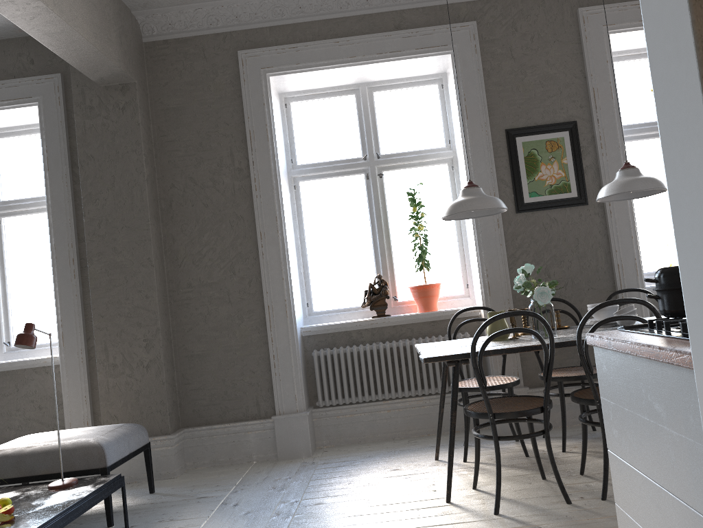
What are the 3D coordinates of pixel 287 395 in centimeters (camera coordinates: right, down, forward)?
(-64, 94, 433)

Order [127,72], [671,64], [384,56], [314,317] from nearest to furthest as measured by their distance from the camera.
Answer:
[671,64], [127,72], [384,56], [314,317]

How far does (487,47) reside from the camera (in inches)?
176

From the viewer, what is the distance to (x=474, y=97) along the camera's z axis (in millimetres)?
4417

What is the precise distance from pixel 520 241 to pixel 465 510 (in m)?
2.09

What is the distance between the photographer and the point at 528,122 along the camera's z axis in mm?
4424

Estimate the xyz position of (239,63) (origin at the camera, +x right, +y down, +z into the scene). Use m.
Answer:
(-1.02, -1.47, 4.47)

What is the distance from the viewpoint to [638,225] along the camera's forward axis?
27.2 ft

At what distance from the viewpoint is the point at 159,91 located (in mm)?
4508

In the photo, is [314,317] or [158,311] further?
[314,317]

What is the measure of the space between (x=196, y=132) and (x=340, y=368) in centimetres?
205

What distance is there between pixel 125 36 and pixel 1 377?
2717 mm

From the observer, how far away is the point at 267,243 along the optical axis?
14.4ft

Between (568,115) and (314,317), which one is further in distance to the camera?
(314,317)

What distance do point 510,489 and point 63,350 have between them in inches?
128

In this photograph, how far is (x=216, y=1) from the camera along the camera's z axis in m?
4.35

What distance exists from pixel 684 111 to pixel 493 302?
331 cm

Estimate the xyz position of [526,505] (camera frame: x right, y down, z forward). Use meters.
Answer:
(0.70, 1.13, 2.86)

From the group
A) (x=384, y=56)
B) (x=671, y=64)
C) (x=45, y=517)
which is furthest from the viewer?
(x=384, y=56)

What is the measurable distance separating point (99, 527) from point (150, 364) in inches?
46.5

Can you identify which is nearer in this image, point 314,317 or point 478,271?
point 478,271

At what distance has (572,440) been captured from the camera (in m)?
3.89

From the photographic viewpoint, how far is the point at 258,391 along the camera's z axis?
14.3 feet
